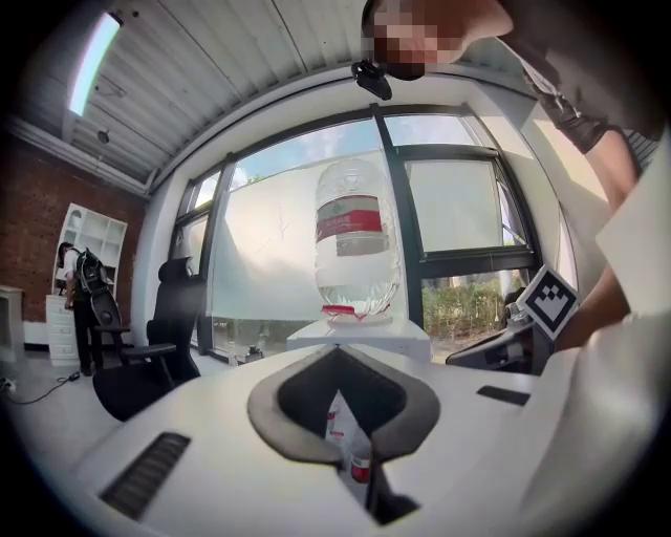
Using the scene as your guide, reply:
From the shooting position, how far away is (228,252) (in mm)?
1267

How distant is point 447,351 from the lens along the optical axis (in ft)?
2.493

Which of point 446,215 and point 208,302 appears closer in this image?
point 446,215

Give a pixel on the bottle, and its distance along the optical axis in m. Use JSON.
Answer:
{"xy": [358, 236], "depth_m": 0.364}

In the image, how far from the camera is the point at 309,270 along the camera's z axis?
1.011 meters

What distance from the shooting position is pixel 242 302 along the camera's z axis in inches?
44.42

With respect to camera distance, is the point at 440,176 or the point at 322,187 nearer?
the point at 322,187

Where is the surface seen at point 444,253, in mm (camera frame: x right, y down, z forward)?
(595, -87, 749)

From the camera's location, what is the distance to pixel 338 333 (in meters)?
0.314

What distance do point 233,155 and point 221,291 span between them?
64.06 inches

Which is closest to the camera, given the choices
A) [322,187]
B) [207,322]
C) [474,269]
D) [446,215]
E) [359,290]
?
[359,290]

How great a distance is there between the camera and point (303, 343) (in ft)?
1.019

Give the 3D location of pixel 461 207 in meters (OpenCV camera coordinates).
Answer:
(0.820, -0.399, 0.809)

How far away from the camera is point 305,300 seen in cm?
98.5

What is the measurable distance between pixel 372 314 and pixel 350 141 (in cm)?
141.8

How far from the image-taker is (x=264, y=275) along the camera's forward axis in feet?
3.626

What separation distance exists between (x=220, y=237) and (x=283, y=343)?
1.168m

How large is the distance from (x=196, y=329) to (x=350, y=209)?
1739 millimetres
